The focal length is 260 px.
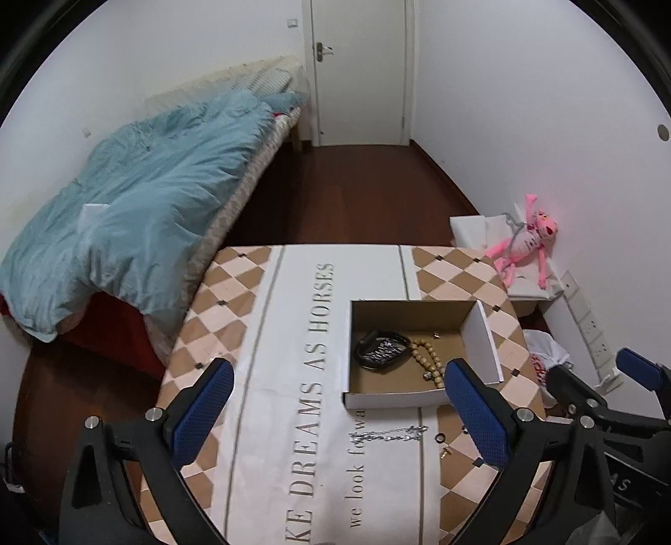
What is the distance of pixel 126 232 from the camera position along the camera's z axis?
0.342 m

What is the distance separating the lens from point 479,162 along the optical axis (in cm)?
110.3

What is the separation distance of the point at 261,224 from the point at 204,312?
1.032 metres

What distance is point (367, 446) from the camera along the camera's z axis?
0.847 feet

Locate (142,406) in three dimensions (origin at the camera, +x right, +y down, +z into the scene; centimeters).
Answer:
(-71.5, 44.9, 66.6)

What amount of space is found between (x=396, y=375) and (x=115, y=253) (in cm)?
49.0

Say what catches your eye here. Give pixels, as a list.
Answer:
- silver chain (392, 434)

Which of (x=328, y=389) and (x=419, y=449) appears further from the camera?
(x=328, y=389)

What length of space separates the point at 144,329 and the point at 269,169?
5.848ft

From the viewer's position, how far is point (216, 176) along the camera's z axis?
57.4cm

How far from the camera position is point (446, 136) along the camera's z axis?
143.6 centimetres

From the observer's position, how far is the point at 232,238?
4.157 feet

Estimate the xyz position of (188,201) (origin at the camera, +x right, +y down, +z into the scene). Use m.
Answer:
(-0.314, -0.177, 0.458)

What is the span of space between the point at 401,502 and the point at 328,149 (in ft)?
8.000

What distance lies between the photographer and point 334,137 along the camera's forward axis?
7.023ft

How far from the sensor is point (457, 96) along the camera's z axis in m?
1.122

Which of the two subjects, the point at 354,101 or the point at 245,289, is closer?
the point at 245,289

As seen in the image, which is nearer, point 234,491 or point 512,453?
point 512,453
